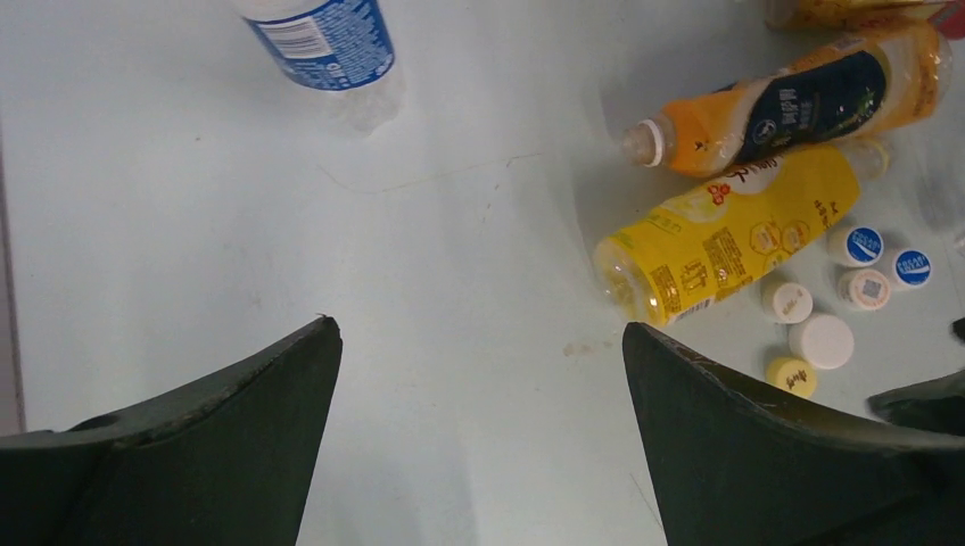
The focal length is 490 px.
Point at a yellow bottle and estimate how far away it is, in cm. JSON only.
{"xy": [725, 232], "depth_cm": 30.6}
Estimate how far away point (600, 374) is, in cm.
34.6
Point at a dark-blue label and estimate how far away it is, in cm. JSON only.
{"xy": [815, 105], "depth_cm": 30.8}
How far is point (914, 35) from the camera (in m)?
0.309
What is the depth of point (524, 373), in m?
0.346
